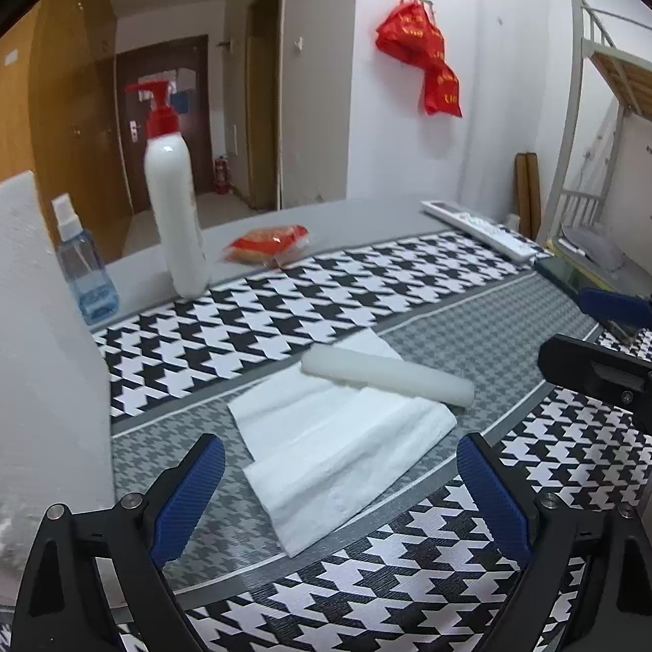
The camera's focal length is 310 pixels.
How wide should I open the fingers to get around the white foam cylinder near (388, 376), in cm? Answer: roughly 2 cm
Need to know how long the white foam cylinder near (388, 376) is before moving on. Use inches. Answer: roughly 4 in
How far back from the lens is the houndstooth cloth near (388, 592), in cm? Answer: roughly 10 cm
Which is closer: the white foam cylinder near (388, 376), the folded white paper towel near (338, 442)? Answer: the folded white paper towel
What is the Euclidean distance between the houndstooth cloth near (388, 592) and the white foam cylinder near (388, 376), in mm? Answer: roughly 121 mm
